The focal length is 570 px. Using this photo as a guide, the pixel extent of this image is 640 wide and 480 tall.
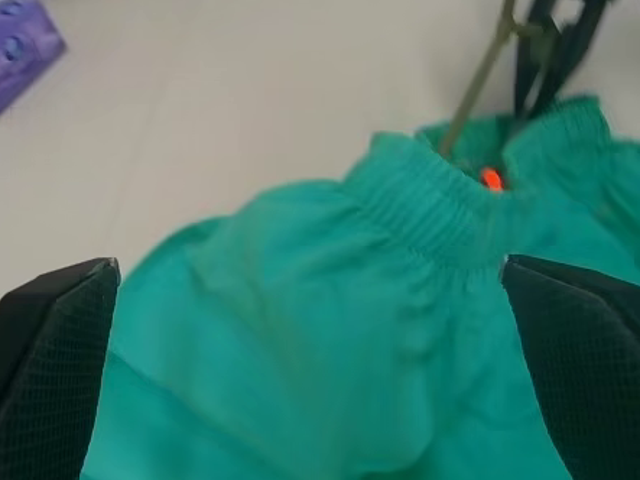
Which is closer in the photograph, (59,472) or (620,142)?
(59,472)

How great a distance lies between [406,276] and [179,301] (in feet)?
0.358

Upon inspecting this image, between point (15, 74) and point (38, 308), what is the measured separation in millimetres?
529

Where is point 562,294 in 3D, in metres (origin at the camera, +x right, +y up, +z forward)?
(0.035, -0.008, 0.087)

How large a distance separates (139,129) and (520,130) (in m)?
0.278

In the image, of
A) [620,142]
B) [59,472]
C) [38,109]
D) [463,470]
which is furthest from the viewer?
[38,109]

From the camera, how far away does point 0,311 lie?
0.072 m

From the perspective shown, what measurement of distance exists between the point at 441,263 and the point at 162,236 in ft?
0.577

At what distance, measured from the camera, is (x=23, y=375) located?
0.062 metres

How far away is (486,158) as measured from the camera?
310mm

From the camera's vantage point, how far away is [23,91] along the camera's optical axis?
0.518m

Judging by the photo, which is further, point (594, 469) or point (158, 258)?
point (158, 258)

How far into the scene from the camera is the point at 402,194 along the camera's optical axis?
272 millimetres

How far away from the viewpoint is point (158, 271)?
0.298 meters

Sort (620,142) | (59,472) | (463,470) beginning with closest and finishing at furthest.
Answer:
(59,472) < (463,470) < (620,142)

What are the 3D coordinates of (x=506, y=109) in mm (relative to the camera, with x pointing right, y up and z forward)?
(109, 77, 344)

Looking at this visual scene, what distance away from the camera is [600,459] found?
0.257 feet

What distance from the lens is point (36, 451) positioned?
64mm

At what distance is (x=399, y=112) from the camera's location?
370mm

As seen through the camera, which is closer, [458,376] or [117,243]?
[458,376]

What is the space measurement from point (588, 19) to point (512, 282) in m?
0.225

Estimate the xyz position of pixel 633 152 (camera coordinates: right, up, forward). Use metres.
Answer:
(0.154, 0.043, 0.294)

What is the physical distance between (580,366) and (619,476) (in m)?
0.014
